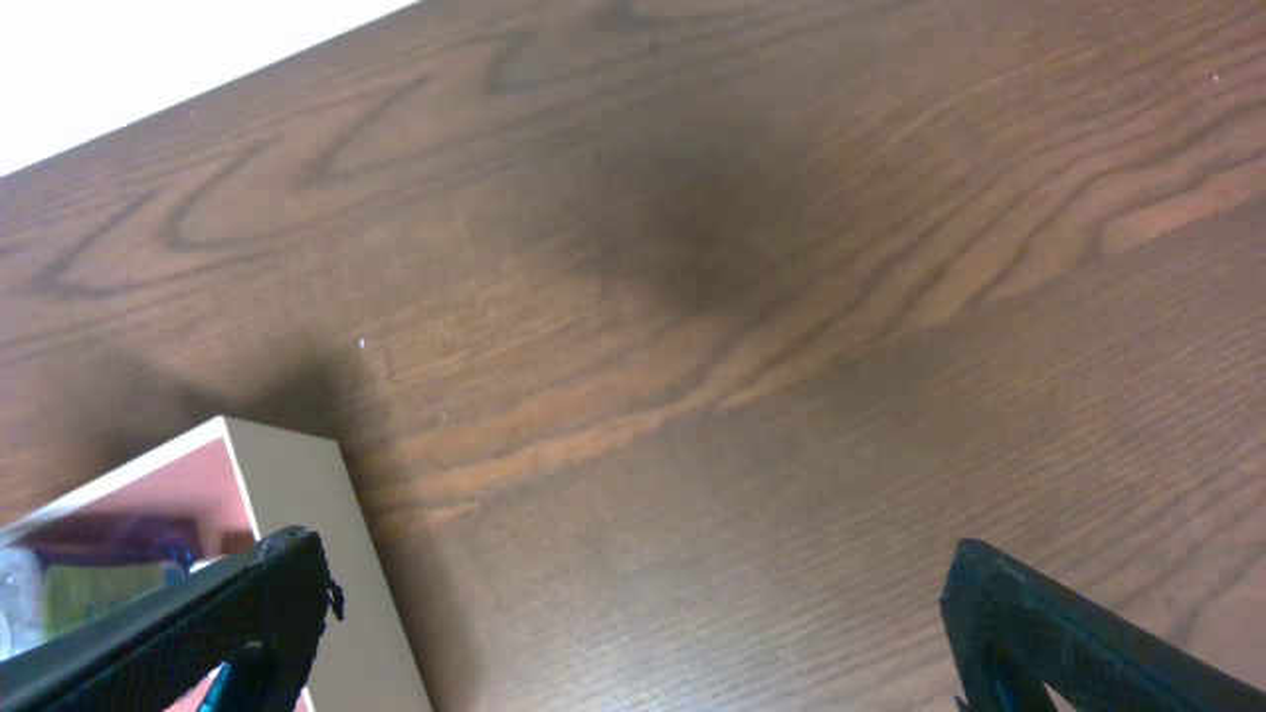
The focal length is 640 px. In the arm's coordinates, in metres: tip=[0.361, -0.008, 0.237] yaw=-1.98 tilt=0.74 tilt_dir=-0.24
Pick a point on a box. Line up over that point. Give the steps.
Box: pixel (244, 475)
Spot straight below the gripper: (701, 562)
Error right in the picture ≈ -0.193 m
Error up in the picture ≈ 0.034 m
Picture right, in the arm's axes = (cos(yaw), sin(yaw)) = (cos(-1.98), sin(-1.98)) = (-0.398, -0.917)
Picture up, in the arm's axes = (-sin(yaw), cos(yaw)) = (0.917, -0.398)
Move = error right · picture right + error up · picture up = -0.193 · (-0.398, -0.917) + 0.034 · (0.917, -0.398) = (0.108, 0.163) m
Target = tip + move = (0.361, -0.008) + (0.108, 0.163) = (0.469, 0.155) m
Distance to move = √(0.108² + 0.163²) = 0.196 m
Already lined up (within 0.02 m)? 0.196 ≥ 0.02, so no
